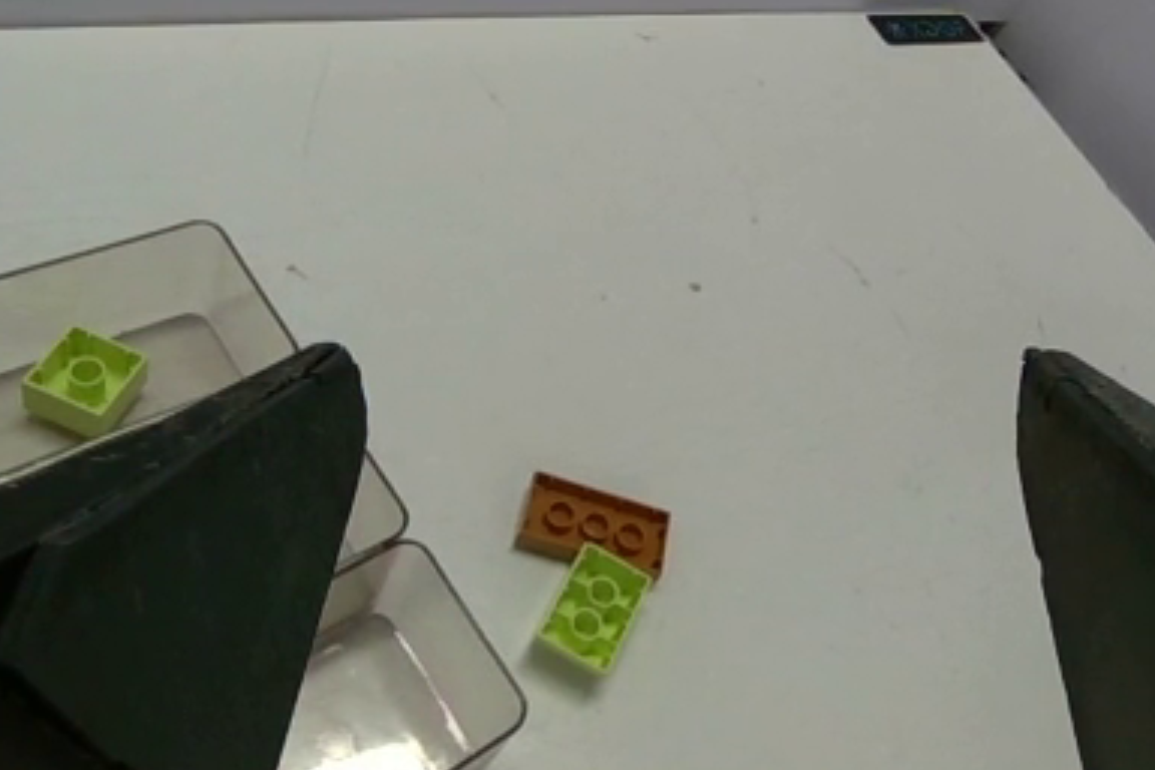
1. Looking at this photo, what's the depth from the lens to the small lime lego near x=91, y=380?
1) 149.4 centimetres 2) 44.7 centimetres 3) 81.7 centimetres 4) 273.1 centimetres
2
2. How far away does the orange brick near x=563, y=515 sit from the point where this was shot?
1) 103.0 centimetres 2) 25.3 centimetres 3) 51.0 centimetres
3
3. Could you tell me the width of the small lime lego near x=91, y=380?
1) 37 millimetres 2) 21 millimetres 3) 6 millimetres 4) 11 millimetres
1
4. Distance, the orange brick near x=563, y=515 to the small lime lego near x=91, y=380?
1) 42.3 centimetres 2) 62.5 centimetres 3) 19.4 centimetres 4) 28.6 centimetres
3
